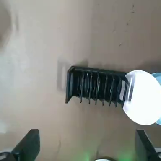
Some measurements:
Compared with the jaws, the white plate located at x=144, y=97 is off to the right.
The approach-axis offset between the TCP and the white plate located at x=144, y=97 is 40.8 cm.
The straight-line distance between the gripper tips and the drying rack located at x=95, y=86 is 44.2 cm.
